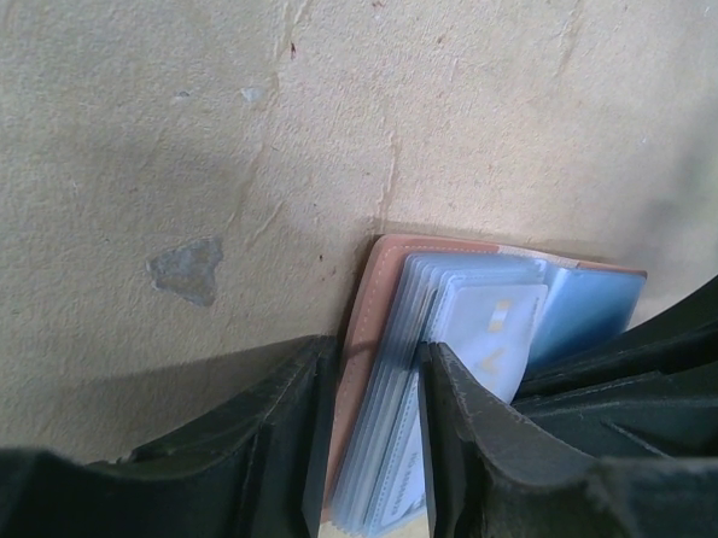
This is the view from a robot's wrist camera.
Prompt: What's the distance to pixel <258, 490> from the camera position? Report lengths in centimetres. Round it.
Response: 8

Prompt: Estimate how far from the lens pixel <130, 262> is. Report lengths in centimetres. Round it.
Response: 11

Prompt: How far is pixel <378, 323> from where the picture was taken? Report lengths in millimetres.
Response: 151

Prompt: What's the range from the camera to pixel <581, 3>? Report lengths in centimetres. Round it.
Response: 16

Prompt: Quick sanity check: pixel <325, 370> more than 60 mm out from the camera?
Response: Yes.

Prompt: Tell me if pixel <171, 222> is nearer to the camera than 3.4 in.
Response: No.

